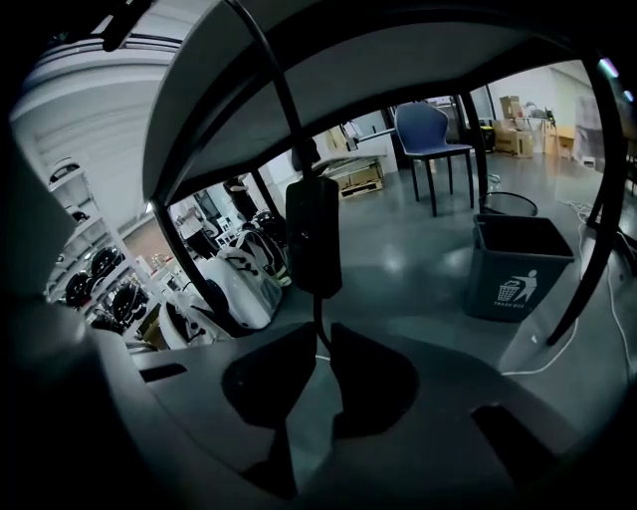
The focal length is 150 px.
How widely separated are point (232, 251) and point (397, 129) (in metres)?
1.393

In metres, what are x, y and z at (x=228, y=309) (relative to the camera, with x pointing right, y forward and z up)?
(-0.416, 0.574, -0.266)

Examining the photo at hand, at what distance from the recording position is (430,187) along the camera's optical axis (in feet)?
2.695

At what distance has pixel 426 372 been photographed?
30.6 centimetres

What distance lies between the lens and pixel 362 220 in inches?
49.42

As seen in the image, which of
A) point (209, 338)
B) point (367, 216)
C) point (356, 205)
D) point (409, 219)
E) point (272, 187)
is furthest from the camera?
point (272, 187)

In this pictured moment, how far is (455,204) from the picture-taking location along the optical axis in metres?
0.890

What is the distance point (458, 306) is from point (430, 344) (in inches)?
6.93

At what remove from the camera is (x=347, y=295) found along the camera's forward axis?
0.670m

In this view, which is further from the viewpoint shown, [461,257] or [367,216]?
[367,216]

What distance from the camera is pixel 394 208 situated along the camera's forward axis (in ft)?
3.963

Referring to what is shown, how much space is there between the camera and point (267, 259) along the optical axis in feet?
2.565

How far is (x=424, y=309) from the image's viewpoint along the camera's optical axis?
46.5 centimetres

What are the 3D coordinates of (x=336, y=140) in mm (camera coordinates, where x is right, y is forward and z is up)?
(257, 2436, 1999)

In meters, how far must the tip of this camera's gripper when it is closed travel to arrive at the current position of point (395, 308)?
0.531

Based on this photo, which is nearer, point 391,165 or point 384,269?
point 384,269

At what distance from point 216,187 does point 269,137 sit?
4.731 metres

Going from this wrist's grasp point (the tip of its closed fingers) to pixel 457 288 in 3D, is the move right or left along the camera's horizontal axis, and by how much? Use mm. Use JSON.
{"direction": "right", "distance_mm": 525}

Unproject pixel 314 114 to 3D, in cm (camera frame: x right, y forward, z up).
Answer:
(-3.0, 40.1, 44.8)

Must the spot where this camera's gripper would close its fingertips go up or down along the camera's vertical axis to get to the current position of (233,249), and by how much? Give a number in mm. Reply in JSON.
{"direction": "up", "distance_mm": 50}

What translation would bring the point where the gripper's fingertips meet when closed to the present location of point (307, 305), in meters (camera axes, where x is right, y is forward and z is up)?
(-0.071, 0.606, -0.224)

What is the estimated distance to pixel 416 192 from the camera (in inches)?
44.46

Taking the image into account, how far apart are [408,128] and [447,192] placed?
65.0 cm

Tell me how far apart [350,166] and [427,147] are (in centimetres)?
114.5

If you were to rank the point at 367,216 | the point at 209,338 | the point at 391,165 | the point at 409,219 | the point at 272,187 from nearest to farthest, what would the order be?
the point at 209,338 < the point at 409,219 < the point at 367,216 < the point at 391,165 < the point at 272,187

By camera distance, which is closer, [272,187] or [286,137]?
[286,137]

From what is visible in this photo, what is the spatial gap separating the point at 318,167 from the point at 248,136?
71.08 inches
